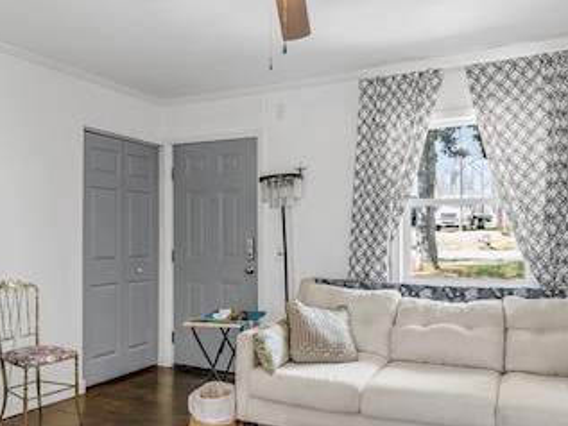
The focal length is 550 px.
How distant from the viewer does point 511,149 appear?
3786 millimetres

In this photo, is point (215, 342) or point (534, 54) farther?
point (215, 342)

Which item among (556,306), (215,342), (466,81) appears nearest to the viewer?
(556,306)

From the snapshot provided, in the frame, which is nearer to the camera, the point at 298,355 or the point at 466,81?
the point at 298,355

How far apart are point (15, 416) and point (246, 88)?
312 cm

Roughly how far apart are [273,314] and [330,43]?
2.23 metres

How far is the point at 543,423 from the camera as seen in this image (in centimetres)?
255

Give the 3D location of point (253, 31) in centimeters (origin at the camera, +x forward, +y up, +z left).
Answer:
(354, 114, 19)

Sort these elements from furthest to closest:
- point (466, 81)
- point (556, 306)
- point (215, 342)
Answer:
point (215, 342)
point (466, 81)
point (556, 306)

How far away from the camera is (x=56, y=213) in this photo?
166 inches

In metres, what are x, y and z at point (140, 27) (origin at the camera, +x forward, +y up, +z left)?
(3.48, 1.15, 0.89)

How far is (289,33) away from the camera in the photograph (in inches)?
106

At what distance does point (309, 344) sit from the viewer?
3364 millimetres

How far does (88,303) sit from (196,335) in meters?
0.93

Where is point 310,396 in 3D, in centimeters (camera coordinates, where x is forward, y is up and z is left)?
(307, -104, -15)

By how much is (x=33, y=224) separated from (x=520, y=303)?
133 inches

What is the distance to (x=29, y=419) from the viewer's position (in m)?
3.75

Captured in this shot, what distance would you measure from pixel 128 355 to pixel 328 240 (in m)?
2.07

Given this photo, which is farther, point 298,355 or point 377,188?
point 377,188

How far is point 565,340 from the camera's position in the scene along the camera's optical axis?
309cm

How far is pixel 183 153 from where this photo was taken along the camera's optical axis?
5.22 meters

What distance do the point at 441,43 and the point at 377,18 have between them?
0.65 metres

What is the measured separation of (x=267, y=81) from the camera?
4.65m
